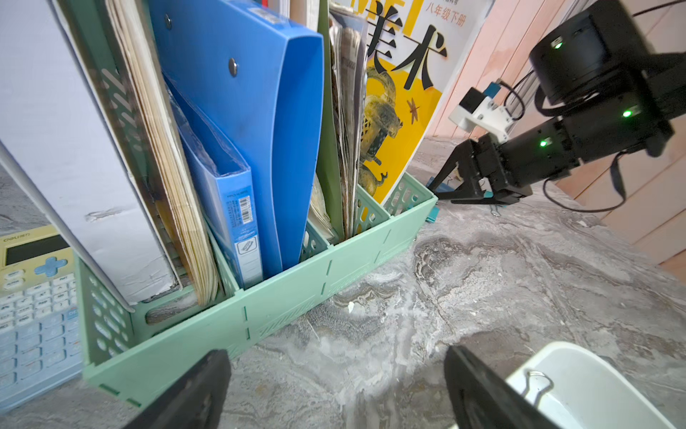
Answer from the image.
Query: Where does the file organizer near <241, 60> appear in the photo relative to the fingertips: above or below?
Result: Above
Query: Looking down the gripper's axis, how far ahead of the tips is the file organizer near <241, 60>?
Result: About 0.075m
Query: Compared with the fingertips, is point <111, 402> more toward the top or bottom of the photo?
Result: Bottom
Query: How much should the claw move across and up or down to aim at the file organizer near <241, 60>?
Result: Left by 0.046m; up by 0.100m
